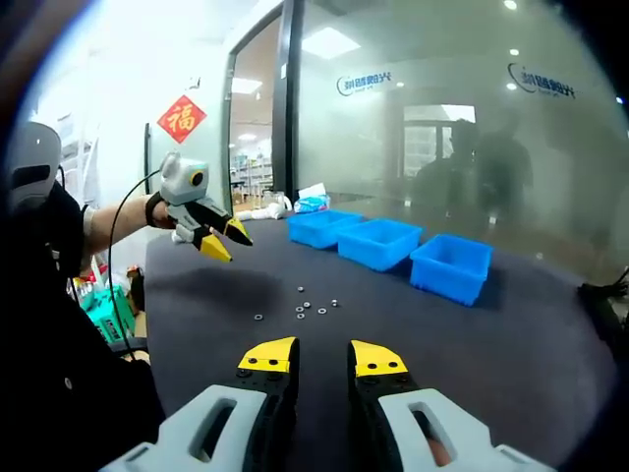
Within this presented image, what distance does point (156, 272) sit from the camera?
0.317 meters

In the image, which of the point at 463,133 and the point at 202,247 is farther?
the point at 463,133

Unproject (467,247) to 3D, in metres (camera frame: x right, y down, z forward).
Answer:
(0.279, 0.010, 0.337)

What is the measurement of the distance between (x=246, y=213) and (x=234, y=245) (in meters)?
0.275

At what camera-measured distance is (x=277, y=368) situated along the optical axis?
0.230 feet

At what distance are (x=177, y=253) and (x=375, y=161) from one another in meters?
0.660

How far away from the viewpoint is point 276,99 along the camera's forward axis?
2.841 ft

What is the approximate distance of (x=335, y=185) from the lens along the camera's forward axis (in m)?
0.809

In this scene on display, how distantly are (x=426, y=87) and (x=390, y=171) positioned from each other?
321 mm

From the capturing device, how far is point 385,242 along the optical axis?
48.7 centimetres

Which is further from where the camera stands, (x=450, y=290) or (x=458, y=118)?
(x=458, y=118)

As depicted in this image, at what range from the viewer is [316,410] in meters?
0.120

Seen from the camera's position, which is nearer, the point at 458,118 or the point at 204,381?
the point at 204,381

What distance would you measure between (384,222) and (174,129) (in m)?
1.776

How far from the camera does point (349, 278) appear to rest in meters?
0.324

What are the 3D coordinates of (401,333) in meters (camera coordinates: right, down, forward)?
(0.085, 0.101, 0.201)

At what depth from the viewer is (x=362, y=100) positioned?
0.618 m
